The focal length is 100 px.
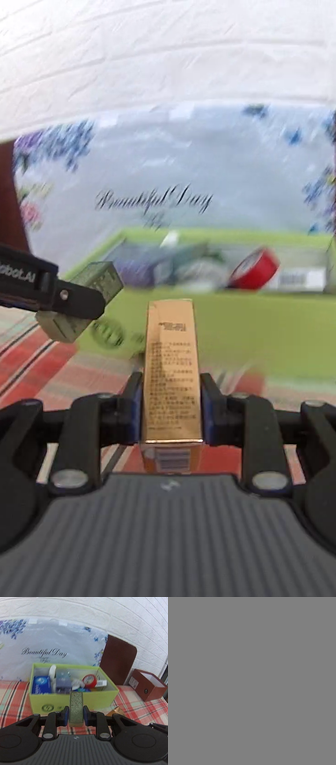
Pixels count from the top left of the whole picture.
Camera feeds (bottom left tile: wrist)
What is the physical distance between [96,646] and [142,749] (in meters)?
0.38

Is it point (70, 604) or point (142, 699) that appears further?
point (142, 699)

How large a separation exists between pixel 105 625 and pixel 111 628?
0.04 meters

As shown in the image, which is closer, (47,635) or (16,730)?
(16,730)

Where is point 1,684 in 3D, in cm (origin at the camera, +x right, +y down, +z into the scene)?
(-34.2, 1.0, 29.0)

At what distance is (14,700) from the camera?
25.5cm

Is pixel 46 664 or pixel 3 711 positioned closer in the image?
pixel 3 711

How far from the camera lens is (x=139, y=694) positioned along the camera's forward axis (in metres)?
0.48

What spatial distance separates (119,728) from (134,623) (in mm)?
502

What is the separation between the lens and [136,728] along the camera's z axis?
0.197 ft

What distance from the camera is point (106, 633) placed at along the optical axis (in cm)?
35.7

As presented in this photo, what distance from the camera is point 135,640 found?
431 millimetres

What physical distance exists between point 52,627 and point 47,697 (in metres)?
0.23

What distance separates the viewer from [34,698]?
0.21 metres

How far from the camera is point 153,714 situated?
0.39 metres

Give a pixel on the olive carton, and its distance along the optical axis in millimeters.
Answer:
(76,708), 140 millimeters

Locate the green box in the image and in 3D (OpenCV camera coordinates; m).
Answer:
[72, 700], at (-0.018, 0.031, 0.150)

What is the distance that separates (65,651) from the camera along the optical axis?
0.35 meters

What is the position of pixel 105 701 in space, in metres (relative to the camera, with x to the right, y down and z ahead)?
(0.073, 0.071, 0.320)
